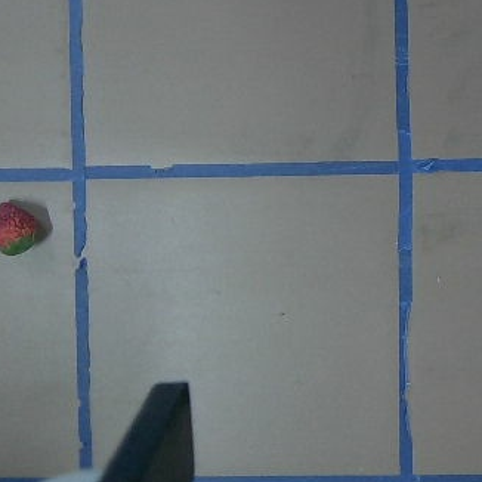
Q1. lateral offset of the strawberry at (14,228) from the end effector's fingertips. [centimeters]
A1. left 25.0

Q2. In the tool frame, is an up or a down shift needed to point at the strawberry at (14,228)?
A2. down

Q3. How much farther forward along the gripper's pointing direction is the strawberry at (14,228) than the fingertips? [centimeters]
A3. 32.3

